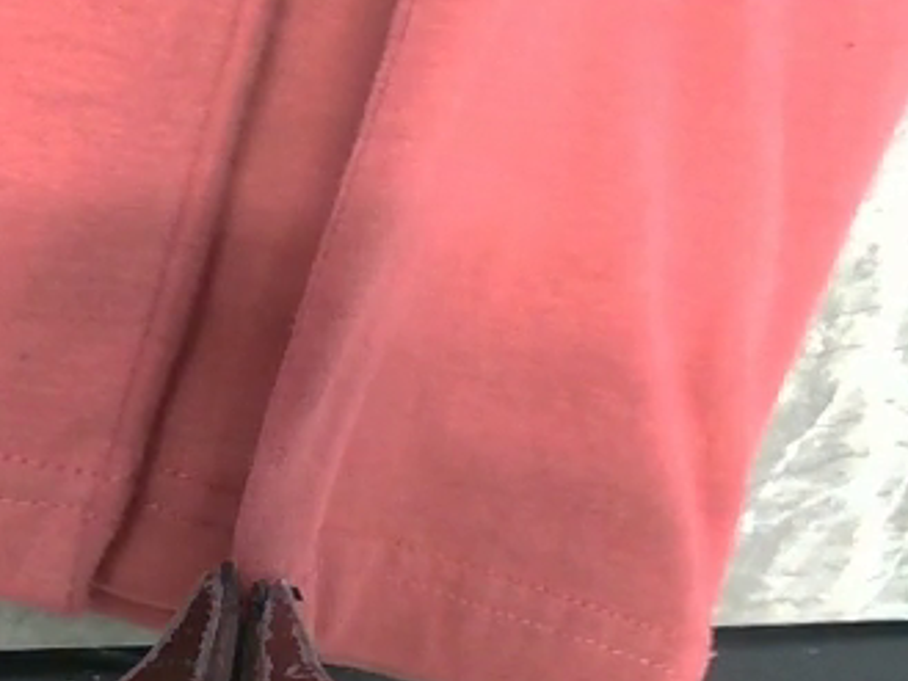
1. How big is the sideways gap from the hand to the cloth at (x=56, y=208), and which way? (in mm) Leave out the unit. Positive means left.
28
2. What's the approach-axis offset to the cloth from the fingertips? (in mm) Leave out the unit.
42
